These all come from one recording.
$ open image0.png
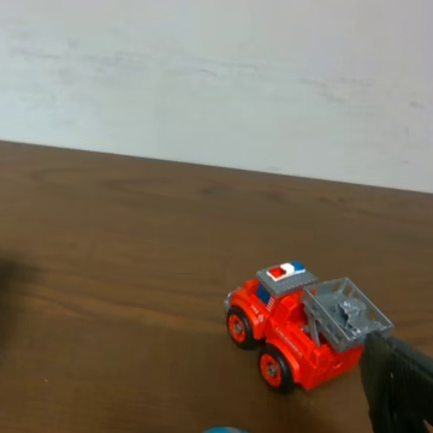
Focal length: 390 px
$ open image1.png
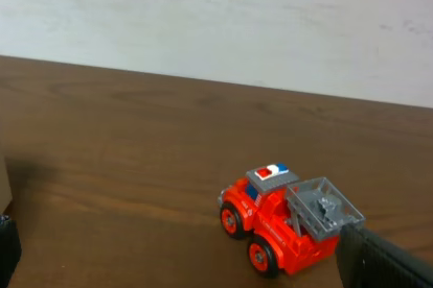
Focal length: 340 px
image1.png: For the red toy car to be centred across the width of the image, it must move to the left.
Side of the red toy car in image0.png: right.
